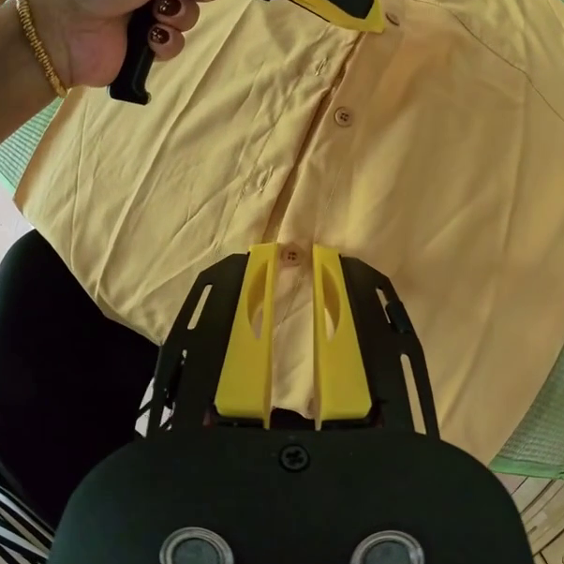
I'd like the distance from the camera to the point at (x=314, y=141). [m] Roughly 0.188 m from the viewpoint.
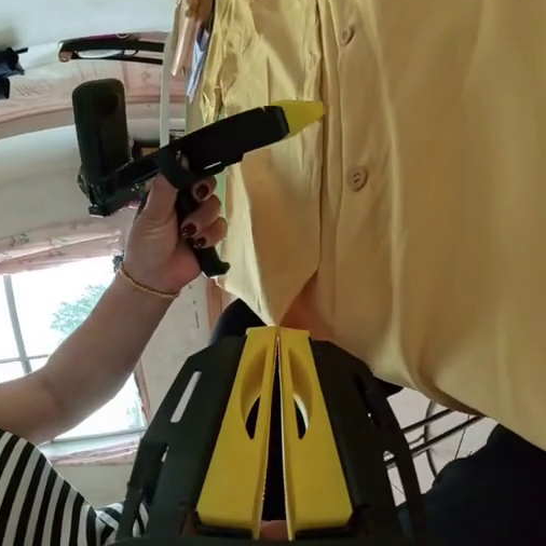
I'd like the distance from the camera to the point at (x=191, y=462). [m] Roughly 0.060 m from the viewpoint.
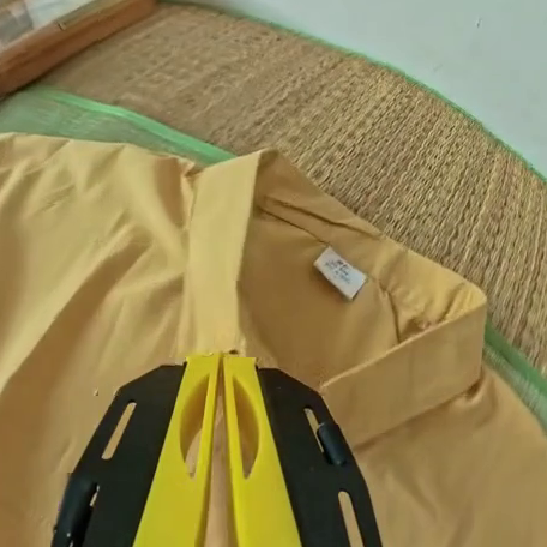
I'd like the distance from the camera to the point at (x=335, y=211). [m] Roughly 0.281 m from the viewpoint.
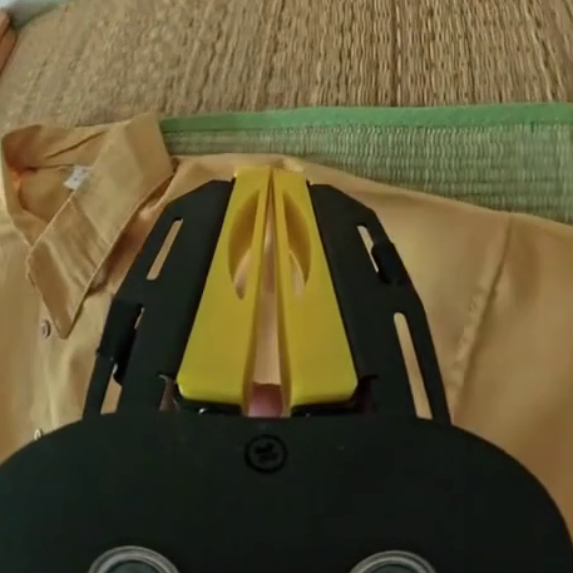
I'd like the distance from the camera to the point at (x=529, y=54). [m] Roughly 0.164 m from the viewpoint.
